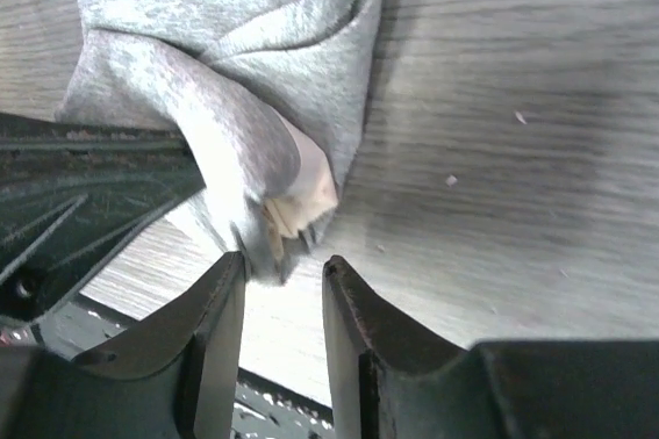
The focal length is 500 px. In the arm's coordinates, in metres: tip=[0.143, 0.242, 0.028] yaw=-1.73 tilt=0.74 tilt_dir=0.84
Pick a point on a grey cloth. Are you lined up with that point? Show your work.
Grey cloth: at (230, 4)
Going straight down, the gripper lands at: (310, 243)
Offset right in the picture ≈ -0.028 m
Offset up in the picture ≈ 0.069 m
Picture right, in the arm's axes = (cos(yaw), sin(yaw)) = (cos(-1.73), sin(-1.73)) = (-0.159, -0.987)
Picture up, in the arm's axes = (-sin(yaw), cos(yaw)) = (0.987, -0.159)
Move = offset right × picture right + offset up × picture up = -0.028 × (-0.159, -0.987) + 0.069 × (0.987, -0.159) = (0.073, 0.017) m
Goal = tip + move = (0.143, 0.242) + (0.073, 0.017) = (0.216, 0.259) m
Length of the move = √(0.073² + 0.017²) = 0.075 m
Lined up (within 0.02 m)? 0.075 ≥ 0.02, so no
